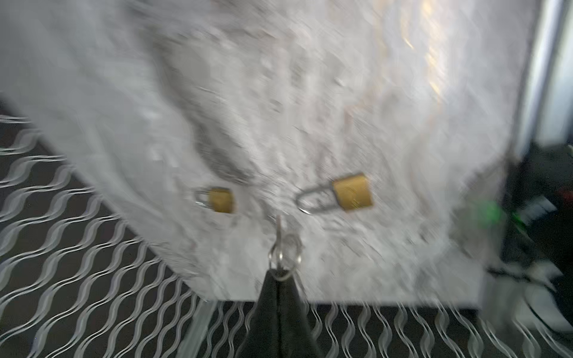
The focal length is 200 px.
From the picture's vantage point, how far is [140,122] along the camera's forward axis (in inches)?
12.84

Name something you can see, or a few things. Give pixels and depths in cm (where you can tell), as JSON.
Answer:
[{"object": "small metal key", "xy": [279, 229], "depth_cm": 37.5}, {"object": "steel key ring", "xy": [286, 254]}]

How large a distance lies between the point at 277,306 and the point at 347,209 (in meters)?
0.261

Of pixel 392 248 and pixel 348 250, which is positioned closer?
pixel 392 248

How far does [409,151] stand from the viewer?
260 millimetres

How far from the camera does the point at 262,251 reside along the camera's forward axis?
1.458 feet

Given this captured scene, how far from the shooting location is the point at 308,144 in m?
0.284

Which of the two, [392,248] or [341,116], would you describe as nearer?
[341,116]

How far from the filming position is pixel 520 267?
0.315 metres

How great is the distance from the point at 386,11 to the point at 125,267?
0.693m

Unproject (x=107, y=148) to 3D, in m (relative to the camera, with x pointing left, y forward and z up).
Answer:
(0.324, 0.373, 0.032)

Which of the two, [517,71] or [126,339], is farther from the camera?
[126,339]

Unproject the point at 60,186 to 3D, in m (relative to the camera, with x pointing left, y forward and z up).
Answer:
(0.464, 0.419, -0.038)

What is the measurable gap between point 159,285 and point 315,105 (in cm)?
63.2

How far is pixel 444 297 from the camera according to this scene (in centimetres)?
40.0

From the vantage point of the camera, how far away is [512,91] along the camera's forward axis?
20.5 centimetres

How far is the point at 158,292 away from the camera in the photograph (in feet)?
1.843
